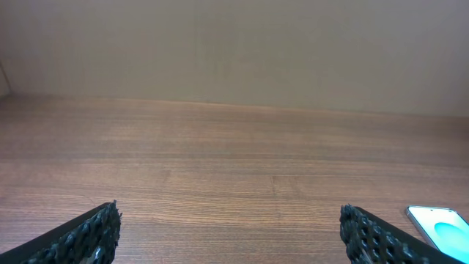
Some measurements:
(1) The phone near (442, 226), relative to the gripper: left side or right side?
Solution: right
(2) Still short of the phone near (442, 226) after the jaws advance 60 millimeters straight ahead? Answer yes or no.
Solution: yes
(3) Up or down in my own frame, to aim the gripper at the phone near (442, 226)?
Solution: down
